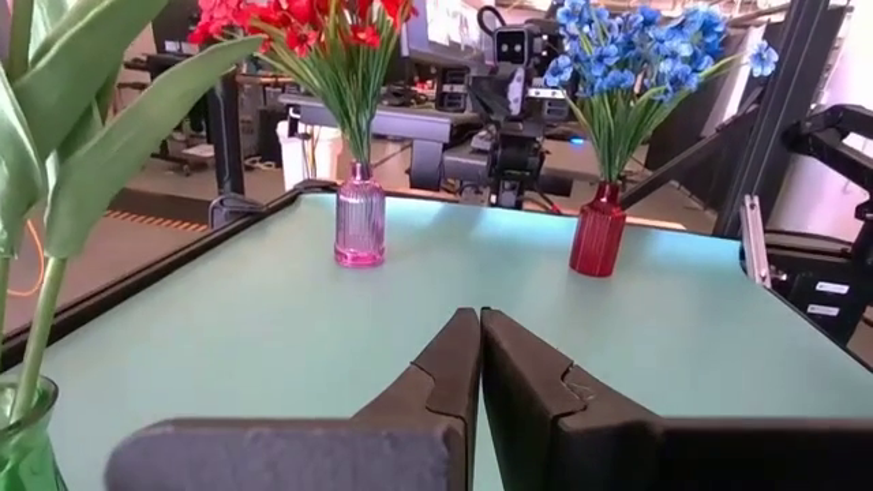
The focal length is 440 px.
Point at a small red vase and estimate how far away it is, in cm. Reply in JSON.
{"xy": [598, 227], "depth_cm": 57.0}
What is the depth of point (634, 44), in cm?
46.3
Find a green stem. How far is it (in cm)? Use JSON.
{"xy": [44, 318], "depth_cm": 13.5}
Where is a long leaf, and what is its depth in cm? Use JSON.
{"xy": [104, 164], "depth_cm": 13.9}
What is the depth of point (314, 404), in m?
0.327
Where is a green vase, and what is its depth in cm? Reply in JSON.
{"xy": [29, 465], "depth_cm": 13.6}
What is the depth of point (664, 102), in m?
0.493
